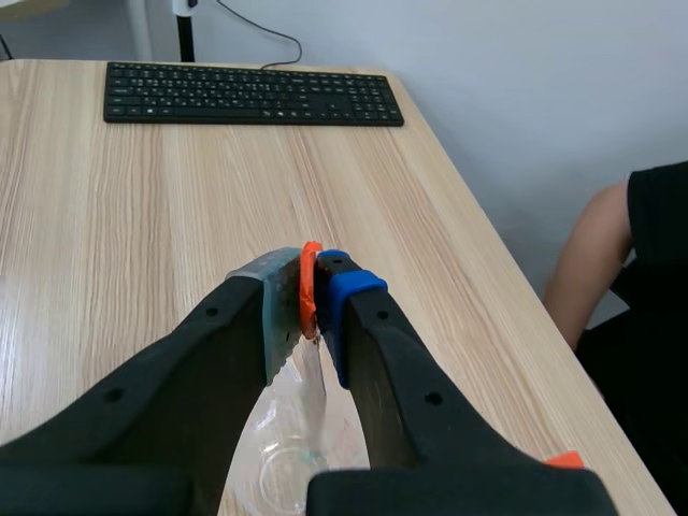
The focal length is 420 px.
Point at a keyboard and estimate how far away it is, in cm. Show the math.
Location: (144, 94)
Edges: (105, 92), (394, 99)
Span in the image = √((394 − 105)² + (99 − 92)²) = 289 px
Physical span ≈ 40.8 cm
Distance = focal length × physical span ÷ span in the image = 420 × 40.8 ÷ 289 = 59.3 cm
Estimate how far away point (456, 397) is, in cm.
6.6
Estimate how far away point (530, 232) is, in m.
0.842
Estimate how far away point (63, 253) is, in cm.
40.8
